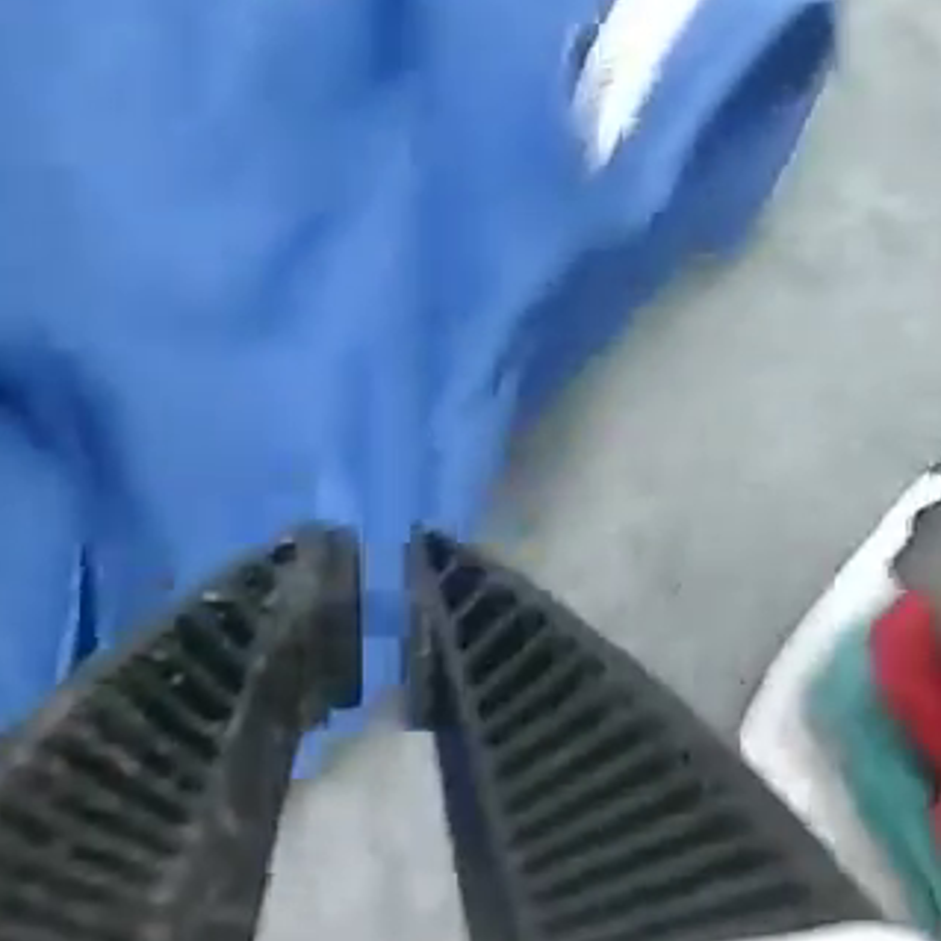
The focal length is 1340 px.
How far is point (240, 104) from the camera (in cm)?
24.0
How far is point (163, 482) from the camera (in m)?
0.241
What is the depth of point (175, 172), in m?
0.238
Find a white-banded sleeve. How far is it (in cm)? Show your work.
Position in the image: (679, 19)
Opposite edges: (413, 126), (816, 97)
Apparent size = √((816 − 413)² + (126 − 97)²) = 404 px
True size ≈ 7.3 cm
Depth = focal length × true size ÷ apparent size = 1340 × 7.3 ÷ 404 = 24.2 cm
